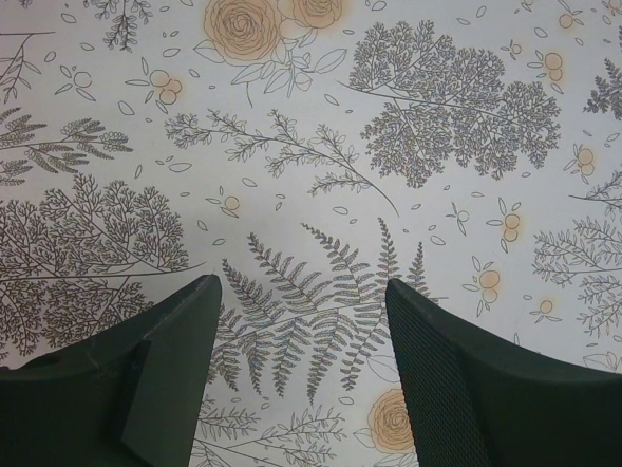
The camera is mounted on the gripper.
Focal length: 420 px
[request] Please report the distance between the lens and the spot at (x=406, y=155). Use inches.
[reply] ~9 inches
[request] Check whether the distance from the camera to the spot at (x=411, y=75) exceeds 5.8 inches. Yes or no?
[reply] yes
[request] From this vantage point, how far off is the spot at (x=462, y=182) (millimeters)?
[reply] ~238 millimeters
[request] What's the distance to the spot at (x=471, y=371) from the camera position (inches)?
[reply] ~3 inches
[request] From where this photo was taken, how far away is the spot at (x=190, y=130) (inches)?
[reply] ~8 inches
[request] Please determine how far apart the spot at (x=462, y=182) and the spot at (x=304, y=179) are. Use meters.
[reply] ~0.09 meters
